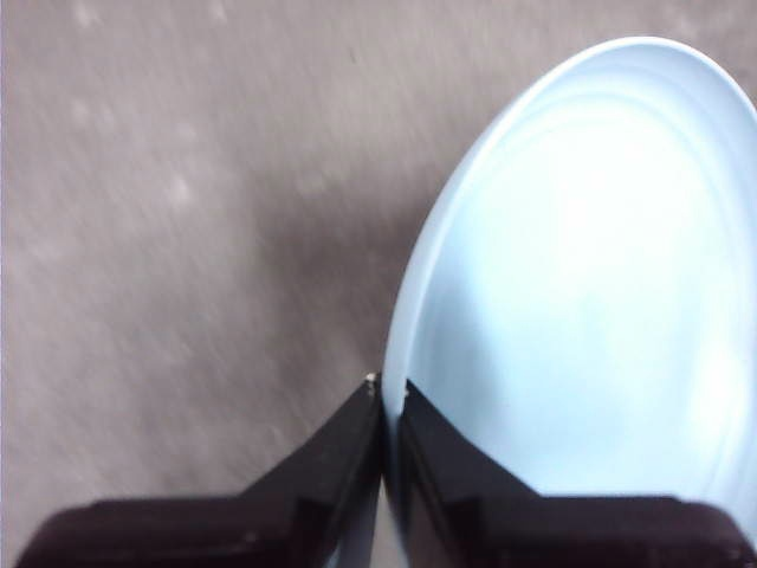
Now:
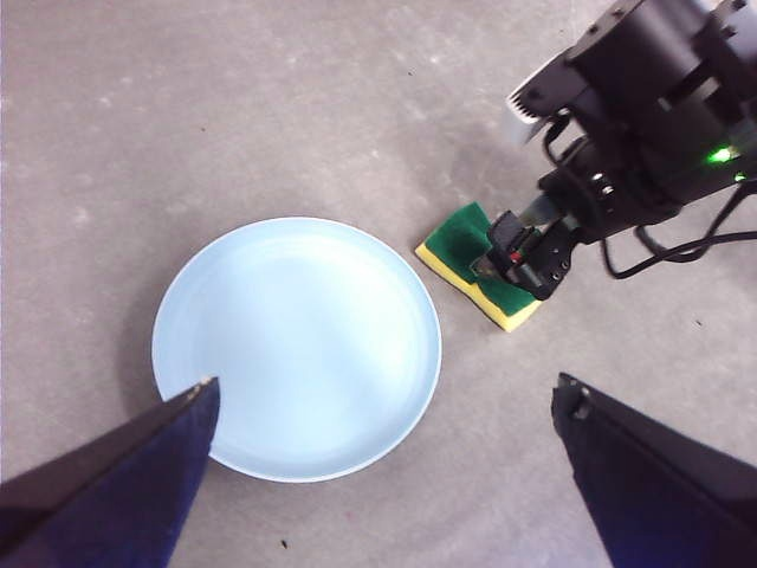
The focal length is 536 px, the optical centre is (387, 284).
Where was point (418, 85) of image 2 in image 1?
out of view
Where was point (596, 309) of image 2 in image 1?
out of view
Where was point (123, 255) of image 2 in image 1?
[236, 256]
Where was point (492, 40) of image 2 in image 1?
out of view
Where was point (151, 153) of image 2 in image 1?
[280, 94]
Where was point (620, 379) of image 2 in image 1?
out of view
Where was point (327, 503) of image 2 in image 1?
out of view
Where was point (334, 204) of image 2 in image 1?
hidden
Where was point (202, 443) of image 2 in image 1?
on the gripper
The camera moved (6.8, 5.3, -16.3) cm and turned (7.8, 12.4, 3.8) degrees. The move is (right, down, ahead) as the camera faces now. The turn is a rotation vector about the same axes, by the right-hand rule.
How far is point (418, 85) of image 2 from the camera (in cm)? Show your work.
Match in image 1: out of view, so can't triangulate
Depth ≈ 58.1 cm
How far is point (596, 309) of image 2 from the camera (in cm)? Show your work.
Match in image 1: out of view, so can't triangulate
Depth ≈ 47.7 cm
